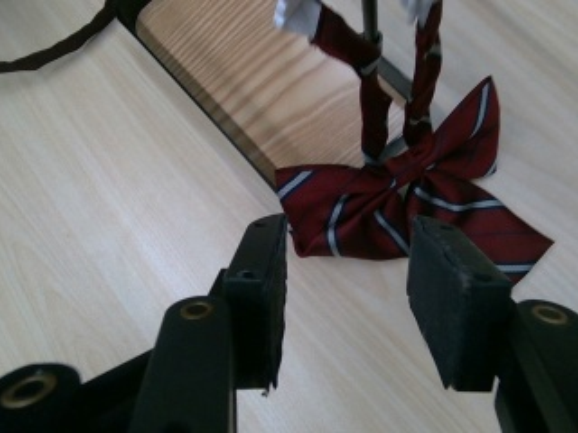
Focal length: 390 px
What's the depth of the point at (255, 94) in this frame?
Relative to the camera, the point at (255, 94) sits at a depth of 25.4 centimeters.
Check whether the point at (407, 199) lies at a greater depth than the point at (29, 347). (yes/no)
No.
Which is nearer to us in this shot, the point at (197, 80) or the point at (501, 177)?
Comparing how far the point at (197, 80) and the point at (501, 177) are from the camera, the nearer is the point at (501, 177).
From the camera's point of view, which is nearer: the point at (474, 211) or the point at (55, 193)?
Of the two, the point at (474, 211) and the point at (55, 193), the one nearest the camera is the point at (474, 211).
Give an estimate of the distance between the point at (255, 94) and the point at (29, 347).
The point at (255, 94) and the point at (29, 347) sit about 22.1 centimeters from each other.
